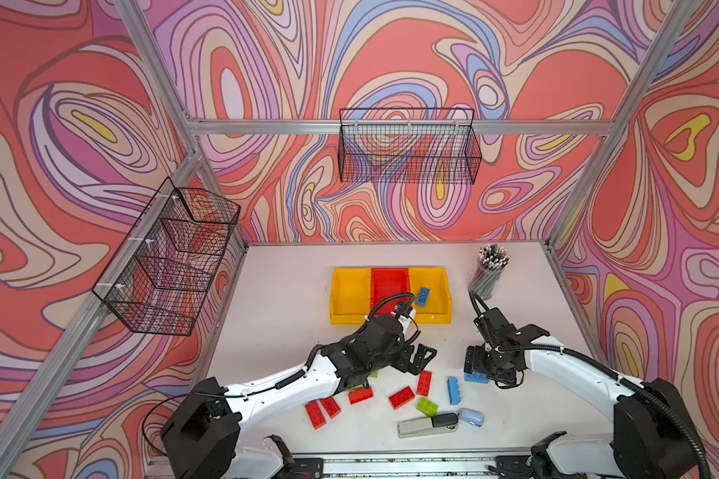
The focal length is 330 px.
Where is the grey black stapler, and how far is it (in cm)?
(435, 423), 77.5 cm
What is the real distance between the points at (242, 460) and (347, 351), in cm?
23.8
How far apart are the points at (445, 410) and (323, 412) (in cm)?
31.5
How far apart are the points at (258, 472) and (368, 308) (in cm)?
49.3
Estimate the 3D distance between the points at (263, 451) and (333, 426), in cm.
26.3
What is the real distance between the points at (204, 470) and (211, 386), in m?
0.101
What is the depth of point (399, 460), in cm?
78.0
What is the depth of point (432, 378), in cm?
89.8
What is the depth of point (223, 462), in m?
0.440
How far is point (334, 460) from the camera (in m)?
0.779
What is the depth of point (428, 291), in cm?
107.6
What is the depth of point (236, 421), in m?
0.421
